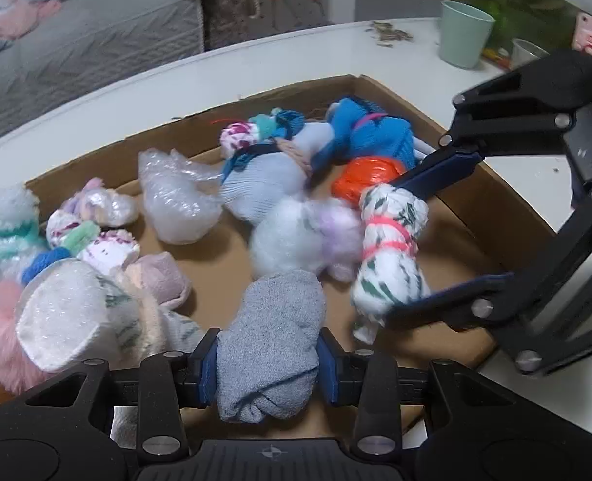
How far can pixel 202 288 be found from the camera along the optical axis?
20.7 centimetres

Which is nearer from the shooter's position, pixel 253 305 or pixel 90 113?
pixel 253 305

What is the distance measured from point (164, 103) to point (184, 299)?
0.800ft

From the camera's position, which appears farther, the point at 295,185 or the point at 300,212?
the point at 295,185

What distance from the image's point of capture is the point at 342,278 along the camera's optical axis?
211 mm

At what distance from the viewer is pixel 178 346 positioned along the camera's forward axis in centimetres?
15.3

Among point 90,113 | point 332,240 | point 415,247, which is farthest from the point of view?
point 90,113

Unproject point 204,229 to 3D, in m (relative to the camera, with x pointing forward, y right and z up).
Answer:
(0.206, -0.053, 0.007)

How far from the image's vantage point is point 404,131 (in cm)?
23.6

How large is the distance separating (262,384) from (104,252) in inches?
5.04

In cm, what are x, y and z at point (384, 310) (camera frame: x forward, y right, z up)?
(15.1, 3.8, -2.9)

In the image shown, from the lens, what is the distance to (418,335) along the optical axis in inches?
7.66

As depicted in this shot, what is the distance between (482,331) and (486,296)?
3.58 inches

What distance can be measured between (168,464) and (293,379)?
0.07 meters

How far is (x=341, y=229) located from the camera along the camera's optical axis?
0.20 meters

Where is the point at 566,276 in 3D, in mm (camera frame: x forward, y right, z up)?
(106, 99, -12)

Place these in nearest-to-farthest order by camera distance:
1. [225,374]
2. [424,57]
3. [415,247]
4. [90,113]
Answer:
[225,374] < [415,247] < [90,113] < [424,57]

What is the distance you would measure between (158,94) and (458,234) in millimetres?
321

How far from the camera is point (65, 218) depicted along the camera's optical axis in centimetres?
19.2

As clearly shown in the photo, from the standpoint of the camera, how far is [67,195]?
21.8 centimetres

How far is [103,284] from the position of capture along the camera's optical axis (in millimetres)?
121

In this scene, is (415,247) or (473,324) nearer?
(473,324)

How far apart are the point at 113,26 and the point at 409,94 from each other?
895mm
